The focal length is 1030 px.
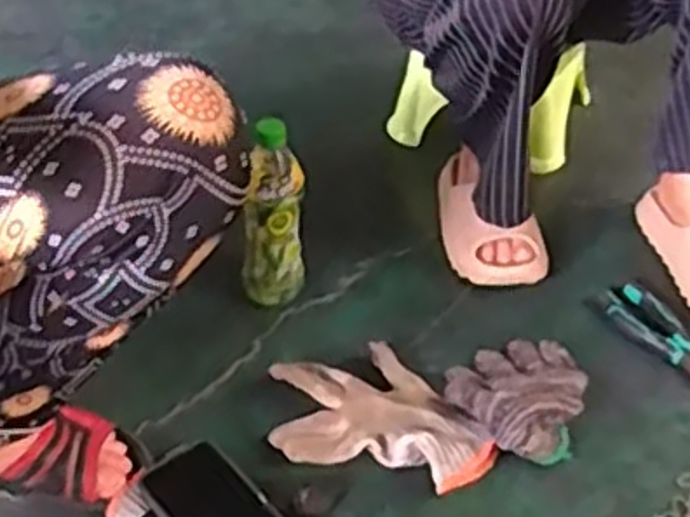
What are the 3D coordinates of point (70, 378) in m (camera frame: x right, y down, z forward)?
(-0.229, 0.100, 0.860)

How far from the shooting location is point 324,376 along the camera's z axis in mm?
1010

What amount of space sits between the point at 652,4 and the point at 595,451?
1.474 feet

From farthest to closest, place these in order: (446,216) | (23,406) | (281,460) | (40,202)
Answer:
(446,216) > (281,460) > (23,406) > (40,202)

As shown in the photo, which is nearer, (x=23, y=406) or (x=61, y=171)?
(x=61, y=171)

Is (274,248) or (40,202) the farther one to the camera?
(274,248)

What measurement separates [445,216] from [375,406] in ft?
1.008

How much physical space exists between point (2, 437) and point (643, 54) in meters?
0.979

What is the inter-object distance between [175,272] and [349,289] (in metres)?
0.431

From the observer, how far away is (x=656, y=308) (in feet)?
3.649

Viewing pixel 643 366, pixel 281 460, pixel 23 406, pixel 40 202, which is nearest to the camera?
pixel 40 202

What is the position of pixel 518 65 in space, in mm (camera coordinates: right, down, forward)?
(157, -175, 928)

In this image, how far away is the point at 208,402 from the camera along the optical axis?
39.99 inches

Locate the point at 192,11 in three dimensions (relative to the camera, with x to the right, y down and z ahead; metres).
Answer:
(-0.247, -0.401, 1.656)

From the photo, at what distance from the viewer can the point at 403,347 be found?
1073 mm

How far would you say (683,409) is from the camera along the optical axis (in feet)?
3.373

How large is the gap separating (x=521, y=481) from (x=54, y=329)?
0.453 metres

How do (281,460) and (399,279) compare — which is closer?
(281,460)

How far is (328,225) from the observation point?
3.947 feet

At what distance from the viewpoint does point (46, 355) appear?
0.825 metres

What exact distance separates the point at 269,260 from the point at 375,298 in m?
0.137

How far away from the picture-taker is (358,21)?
159.9 cm

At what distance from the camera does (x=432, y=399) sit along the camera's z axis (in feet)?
3.293
